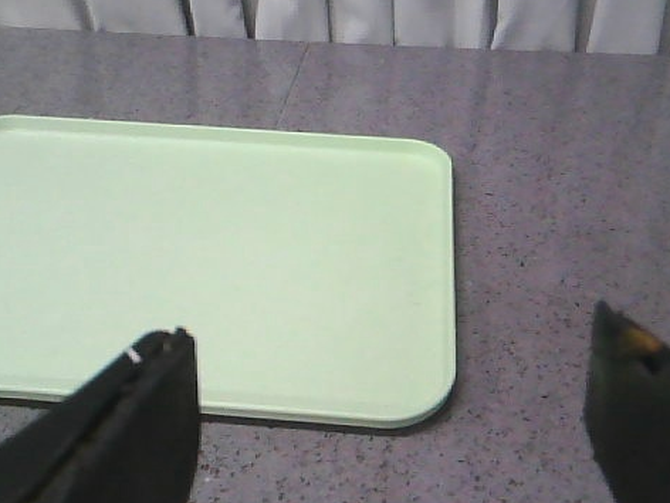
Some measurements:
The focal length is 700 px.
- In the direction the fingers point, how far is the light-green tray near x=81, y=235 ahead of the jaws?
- 12.0 in.
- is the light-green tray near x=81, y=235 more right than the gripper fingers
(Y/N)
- N.
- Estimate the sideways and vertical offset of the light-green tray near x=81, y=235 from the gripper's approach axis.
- Left 7.5 in; down 4.5 in.
